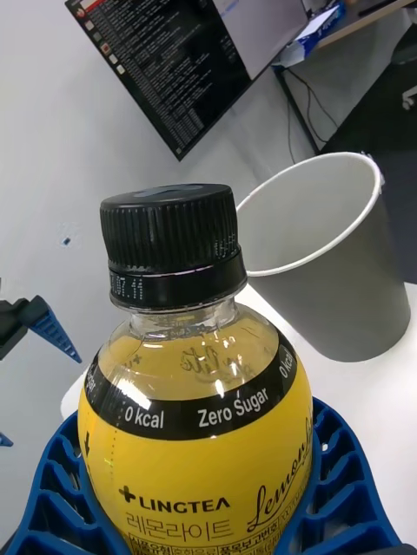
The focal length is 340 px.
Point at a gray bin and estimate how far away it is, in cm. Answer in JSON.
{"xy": [339, 269], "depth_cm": 34.7}
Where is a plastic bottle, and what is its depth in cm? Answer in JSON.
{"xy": [200, 408], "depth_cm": 8.2}
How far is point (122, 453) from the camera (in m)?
0.084
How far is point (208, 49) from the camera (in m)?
1.455
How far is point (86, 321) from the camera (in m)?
1.734
